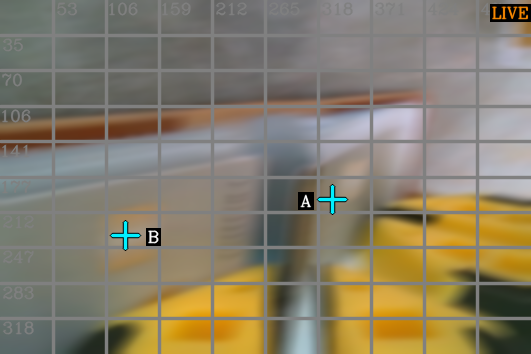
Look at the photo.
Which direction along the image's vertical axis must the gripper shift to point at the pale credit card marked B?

up

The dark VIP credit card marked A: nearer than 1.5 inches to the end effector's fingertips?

yes

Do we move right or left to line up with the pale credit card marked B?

left

